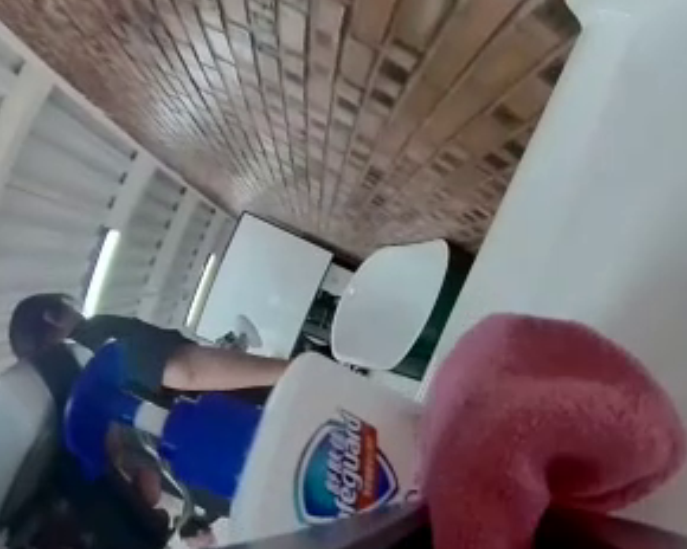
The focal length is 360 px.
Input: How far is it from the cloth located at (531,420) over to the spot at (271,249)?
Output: 359.7 cm
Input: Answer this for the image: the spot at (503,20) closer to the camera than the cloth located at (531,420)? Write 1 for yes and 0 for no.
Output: 0
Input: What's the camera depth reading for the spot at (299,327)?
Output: 351.5 cm
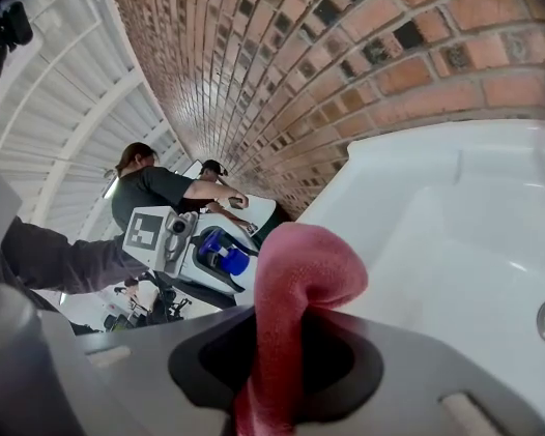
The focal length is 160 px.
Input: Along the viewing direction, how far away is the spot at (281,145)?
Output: 70.0 cm
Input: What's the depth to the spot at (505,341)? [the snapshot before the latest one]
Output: 9.7 cm
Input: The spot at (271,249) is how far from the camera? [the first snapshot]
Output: 359.0 cm
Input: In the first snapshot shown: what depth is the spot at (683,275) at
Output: 10.0 cm
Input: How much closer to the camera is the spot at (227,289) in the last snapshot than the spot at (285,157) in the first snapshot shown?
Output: 118.3 cm
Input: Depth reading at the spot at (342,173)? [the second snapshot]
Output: 38.7 cm
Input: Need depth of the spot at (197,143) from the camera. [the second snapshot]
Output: 206.0 cm
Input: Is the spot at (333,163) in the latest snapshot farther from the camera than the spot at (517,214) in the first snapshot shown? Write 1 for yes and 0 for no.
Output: 1
